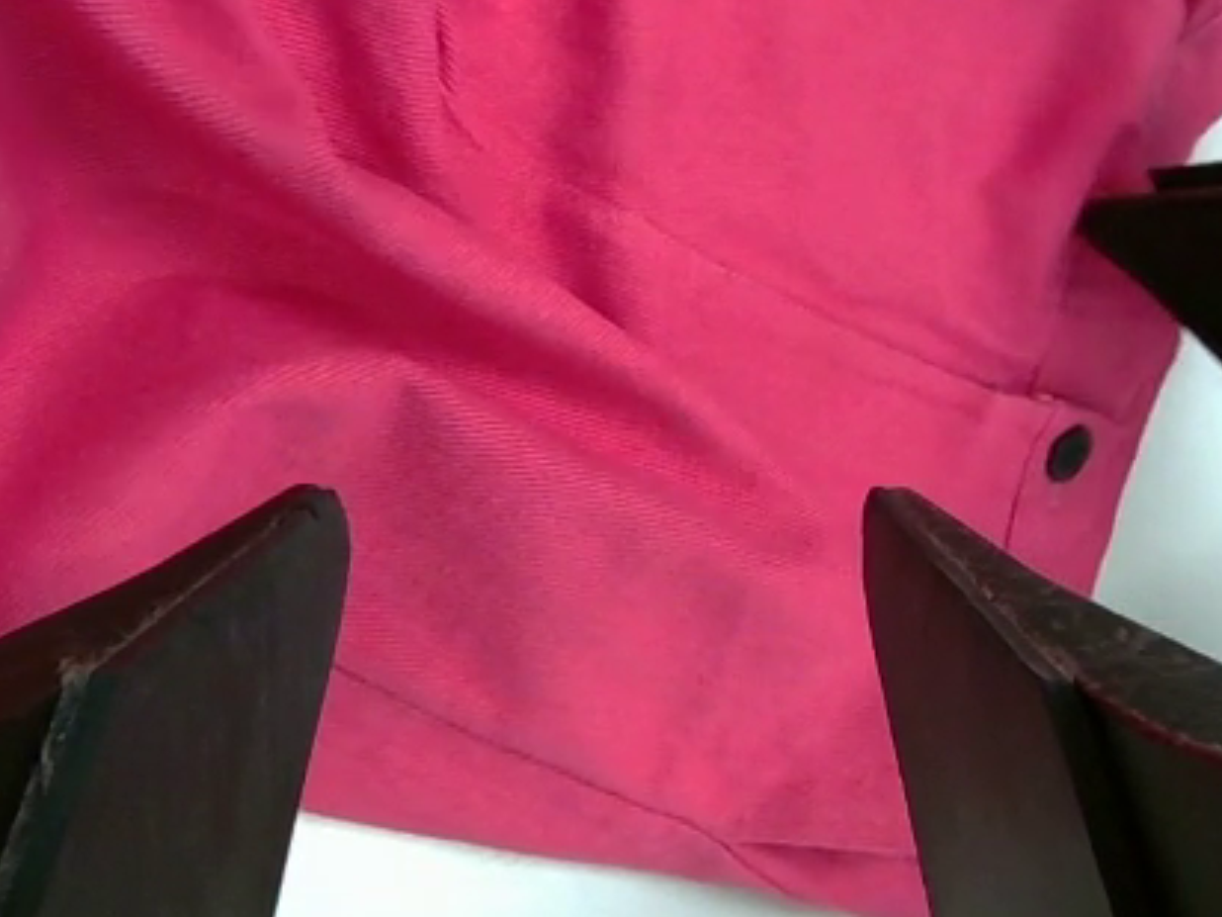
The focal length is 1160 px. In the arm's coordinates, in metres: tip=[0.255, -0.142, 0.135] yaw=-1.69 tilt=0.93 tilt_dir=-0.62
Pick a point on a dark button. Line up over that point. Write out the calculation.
Dark button: at (1069, 449)
Going straight down, the gripper lands at: (338, 413)
Error right in the image ~ 0.259 m
Error up in the image ~ -0.036 m
Image right, in the arm's axes = (cos(yaw), sin(yaw)) = (cos(-1.69), sin(-1.69)) = (-0.119, -0.993)
Image up, in the arm's axes = (-sin(yaw), cos(yaw)) = (0.993, -0.119)
Move = error right * image right + error up * image up = 0.259 * (-0.119, -0.993) + (-0.036) * (0.993, -0.119) = (-0.067, -0.253) m
Target = tip + move = (0.255, -0.142) + (-0.067, -0.253) = (0.188, -0.395) m
Length of the move = sqrt((-0.067)**2 + (-0.253)**2) = 0.262 m
Lined up already (within 0.02 m)? 0.262 >= 0.02, so no
